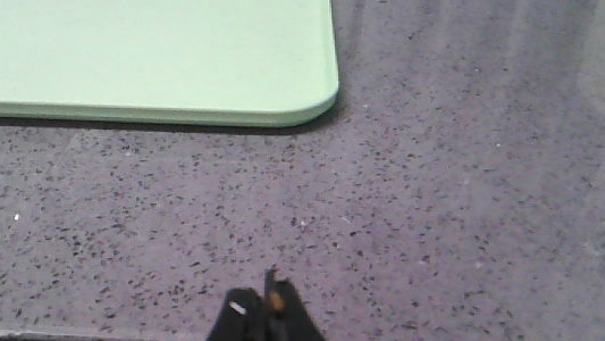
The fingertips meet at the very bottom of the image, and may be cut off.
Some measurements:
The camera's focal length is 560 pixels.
In which direction and by how much should the end effector translate sideways to align with the green tray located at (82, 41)? (Unit: mm) Answer in a sentence.
Lining my fingers up with the green tray takes a sideways move of 117 millimetres left.
What is the remaining forward travel for the fingers to reach the green tray? (Unit: mm) Answer in a sentence.
The along-axis distance from the fingertips to the green tray works out to 279 millimetres.
